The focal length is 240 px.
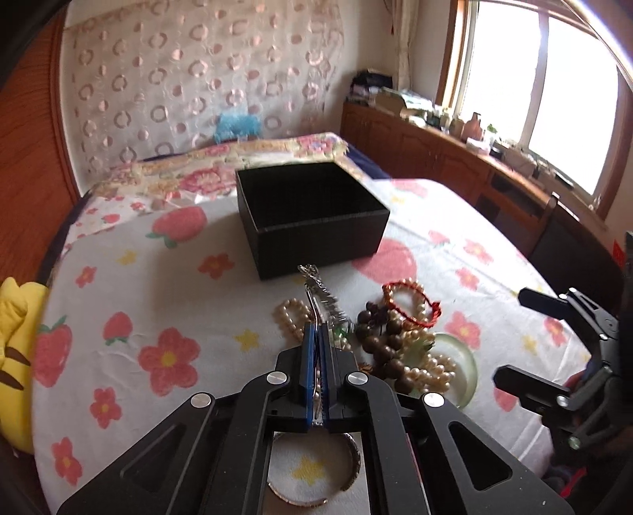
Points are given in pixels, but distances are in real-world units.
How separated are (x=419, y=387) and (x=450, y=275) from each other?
0.496 feet

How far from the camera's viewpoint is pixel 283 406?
7.0 centimetres

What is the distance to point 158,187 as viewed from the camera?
34.14 inches

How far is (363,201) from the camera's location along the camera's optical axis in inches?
9.95

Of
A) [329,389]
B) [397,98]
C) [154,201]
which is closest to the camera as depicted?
[329,389]

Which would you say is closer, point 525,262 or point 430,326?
point 430,326

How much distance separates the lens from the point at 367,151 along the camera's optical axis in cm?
183.6

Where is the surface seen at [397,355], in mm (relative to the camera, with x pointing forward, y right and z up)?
(172, 63, -66)

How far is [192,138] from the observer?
5.176 feet

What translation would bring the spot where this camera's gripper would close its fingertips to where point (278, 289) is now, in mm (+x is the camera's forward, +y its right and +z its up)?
(83, -33, 17)

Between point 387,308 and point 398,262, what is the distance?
83mm

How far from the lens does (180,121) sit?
1426 mm

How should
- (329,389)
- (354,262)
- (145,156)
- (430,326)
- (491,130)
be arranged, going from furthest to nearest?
(145,156)
(491,130)
(354,262)
(430,326)
(329,389)

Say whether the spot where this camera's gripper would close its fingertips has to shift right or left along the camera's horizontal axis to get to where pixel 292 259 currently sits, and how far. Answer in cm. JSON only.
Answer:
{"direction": "left", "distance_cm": 2.1}

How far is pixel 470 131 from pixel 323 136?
98.2 centimetres

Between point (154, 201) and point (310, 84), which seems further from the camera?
point (310, 84)

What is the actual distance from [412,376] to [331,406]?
0.106 meters

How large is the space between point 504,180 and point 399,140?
0.829m

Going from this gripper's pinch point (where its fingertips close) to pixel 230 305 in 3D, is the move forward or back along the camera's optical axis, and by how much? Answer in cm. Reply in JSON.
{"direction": "forward", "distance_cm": 6.6}

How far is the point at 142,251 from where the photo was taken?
0.747 feet

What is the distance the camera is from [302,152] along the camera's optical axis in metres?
1.215

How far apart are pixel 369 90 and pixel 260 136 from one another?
1024 mm

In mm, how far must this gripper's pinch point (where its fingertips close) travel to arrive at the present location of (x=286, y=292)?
87

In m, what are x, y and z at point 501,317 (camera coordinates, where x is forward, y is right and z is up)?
(0.213, 0.209, -0.054)

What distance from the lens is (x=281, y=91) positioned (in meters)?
1.605

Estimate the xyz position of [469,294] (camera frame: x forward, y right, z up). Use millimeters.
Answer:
(233, 171, -28)
